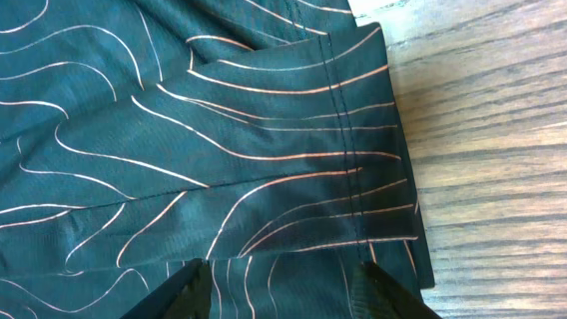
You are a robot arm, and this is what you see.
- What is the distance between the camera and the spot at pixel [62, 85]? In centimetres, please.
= 14.1
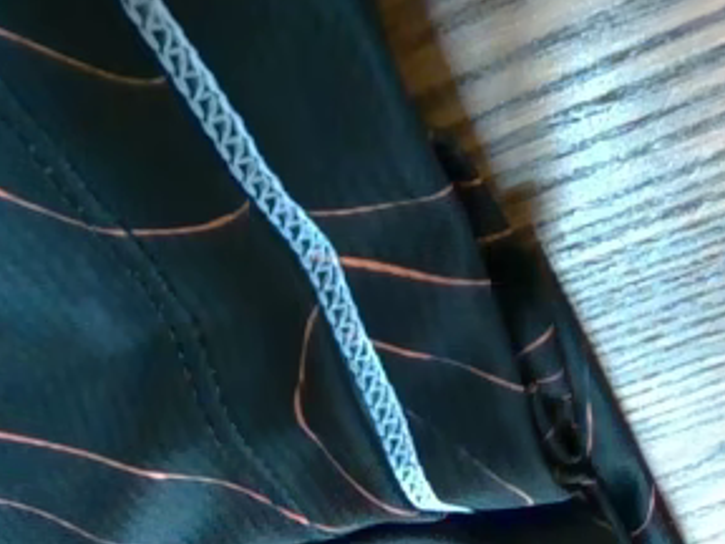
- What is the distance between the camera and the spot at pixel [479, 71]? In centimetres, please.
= 9.0
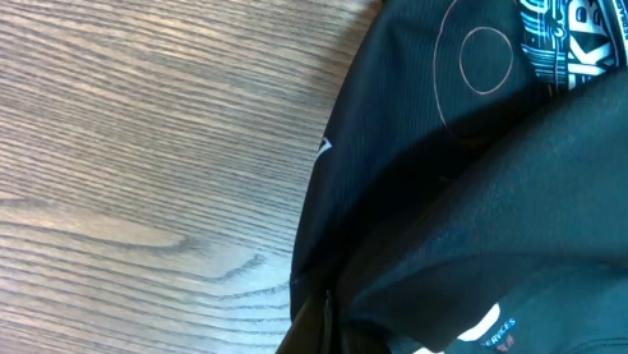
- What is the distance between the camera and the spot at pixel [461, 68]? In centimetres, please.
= 17.5
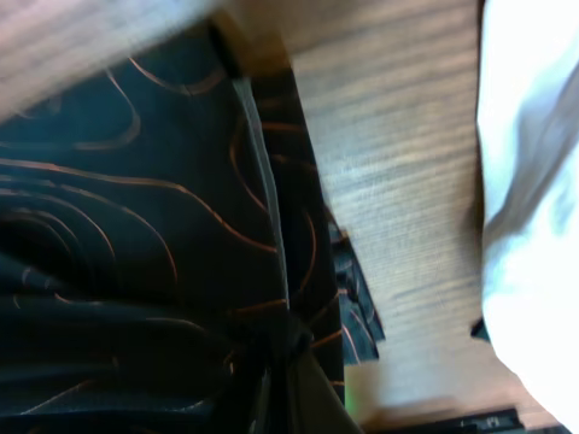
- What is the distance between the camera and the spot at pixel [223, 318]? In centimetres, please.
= 21.4
